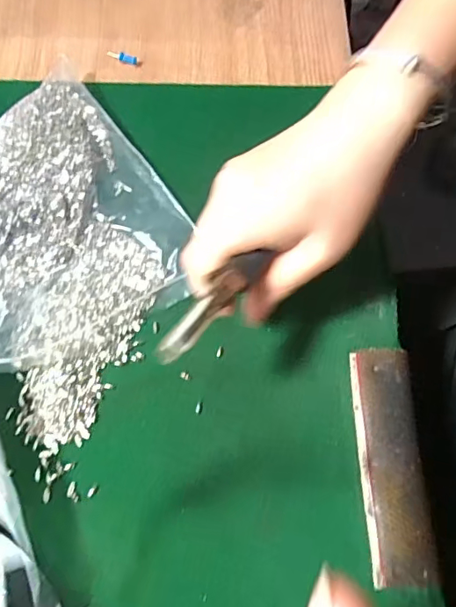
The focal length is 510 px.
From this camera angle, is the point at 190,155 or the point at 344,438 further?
the point at 190,155

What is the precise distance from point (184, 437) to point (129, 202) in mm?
151

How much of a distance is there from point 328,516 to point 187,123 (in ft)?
0.875

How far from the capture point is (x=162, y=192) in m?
0.325

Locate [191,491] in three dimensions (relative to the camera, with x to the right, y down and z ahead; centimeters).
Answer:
(-2.0, 9.9, 28.2)

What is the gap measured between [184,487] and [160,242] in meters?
0.143

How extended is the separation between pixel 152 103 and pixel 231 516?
27.5cm

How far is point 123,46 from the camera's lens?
1.228 ft

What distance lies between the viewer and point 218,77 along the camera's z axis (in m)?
0.368

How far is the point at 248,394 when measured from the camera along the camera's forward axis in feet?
0.979

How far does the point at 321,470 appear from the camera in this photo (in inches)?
11.30

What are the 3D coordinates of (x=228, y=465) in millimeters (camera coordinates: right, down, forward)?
(0, 87, 286)

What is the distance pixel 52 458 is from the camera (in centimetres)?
28.3

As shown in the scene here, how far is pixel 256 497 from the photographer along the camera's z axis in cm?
28.1

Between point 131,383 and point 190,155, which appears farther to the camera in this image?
point 190,155

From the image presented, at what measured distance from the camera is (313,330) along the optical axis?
0.308m

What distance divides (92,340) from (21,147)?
0.134 meters

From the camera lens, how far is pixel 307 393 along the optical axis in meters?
0.299

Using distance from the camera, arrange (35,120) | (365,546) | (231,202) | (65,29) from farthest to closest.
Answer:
(65,29)
(35,120)
(365,546)
(231,202)

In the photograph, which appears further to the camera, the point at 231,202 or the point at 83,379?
the point at 83,379

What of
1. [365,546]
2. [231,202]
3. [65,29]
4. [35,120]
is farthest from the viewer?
[65,29]

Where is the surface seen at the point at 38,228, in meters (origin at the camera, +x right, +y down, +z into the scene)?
(-0.115, -0.046, 0.307)

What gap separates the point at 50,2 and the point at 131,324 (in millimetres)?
278
